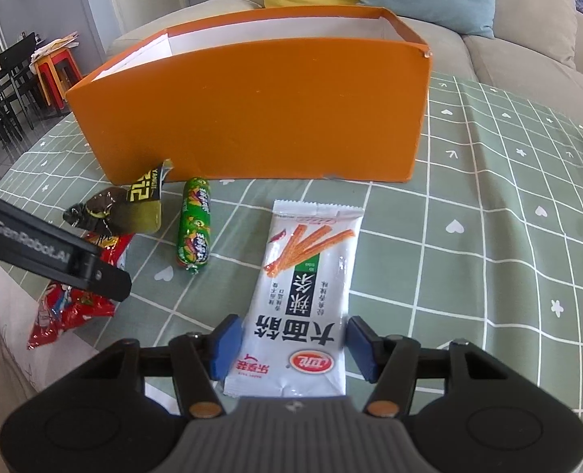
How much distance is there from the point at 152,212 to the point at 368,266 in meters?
0.15

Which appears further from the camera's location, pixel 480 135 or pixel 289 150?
pixel 480 135

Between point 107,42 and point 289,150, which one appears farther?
point 107,42

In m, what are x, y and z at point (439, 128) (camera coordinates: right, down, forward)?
(0.160, -0.120, 0.287)

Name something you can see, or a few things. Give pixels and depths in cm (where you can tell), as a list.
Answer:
- orange stool [53, 72]
- white stick-snack packet [303, 285]: 15.4 cm

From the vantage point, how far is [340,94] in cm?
18.1

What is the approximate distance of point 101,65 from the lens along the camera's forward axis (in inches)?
67.40

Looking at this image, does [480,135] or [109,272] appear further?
[480,135]

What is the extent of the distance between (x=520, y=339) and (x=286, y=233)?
162 mm

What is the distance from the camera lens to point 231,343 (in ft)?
0.36

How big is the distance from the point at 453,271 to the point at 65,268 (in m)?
0.21

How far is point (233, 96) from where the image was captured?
19.0cm

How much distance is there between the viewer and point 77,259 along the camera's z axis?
0.352 feet

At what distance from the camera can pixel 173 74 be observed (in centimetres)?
17.8

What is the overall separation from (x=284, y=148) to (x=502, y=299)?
0.19 m

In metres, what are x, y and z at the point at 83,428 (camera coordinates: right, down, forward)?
(-0.042, 0.038, 0.041)

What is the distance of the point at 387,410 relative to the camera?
2.11 inches

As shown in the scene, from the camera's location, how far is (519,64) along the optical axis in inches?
18.09
